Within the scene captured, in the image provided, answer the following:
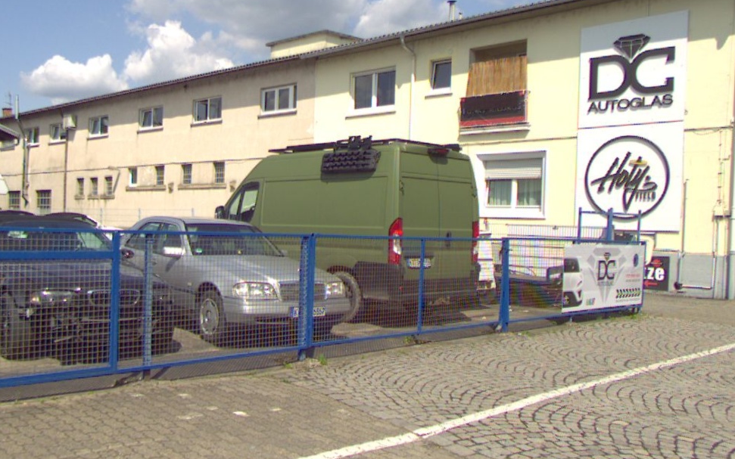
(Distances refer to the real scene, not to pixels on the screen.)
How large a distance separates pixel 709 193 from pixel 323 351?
13.7 meters

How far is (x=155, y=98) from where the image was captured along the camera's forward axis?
108 ft

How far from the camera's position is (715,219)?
18967mm

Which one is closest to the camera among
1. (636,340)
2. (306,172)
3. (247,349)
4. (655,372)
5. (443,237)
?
(247,349)

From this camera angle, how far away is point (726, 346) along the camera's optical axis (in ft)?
34.7

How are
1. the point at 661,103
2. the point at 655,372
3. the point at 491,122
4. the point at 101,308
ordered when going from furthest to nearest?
the point at 491,122 > the point at 661,103 > the point at 655,372 > the point at 101,308

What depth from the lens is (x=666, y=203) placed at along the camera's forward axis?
19.6 m

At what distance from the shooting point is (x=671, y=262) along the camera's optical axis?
1943 cm

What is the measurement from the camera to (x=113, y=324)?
706 centimetres

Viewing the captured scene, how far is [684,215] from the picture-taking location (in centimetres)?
1932

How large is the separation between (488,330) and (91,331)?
5.79m

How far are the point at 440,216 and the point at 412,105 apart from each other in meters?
13.5

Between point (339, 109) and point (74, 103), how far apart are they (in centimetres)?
1733

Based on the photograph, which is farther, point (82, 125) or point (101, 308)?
point (82, 125)

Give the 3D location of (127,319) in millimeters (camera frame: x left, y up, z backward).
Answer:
(2344, -850, -7077)

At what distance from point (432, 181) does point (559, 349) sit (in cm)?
289

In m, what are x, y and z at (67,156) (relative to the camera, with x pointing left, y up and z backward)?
(15.93, 3.80, -38.06)

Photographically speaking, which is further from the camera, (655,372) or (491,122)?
(491,122)

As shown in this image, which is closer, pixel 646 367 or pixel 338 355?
pixel 338 355

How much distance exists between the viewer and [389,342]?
916 centimetres

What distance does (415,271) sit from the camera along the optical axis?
10464 millimetres

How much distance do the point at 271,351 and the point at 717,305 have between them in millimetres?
12155

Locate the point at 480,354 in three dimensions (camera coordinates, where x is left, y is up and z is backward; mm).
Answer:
(-1213, -1345, -8764)
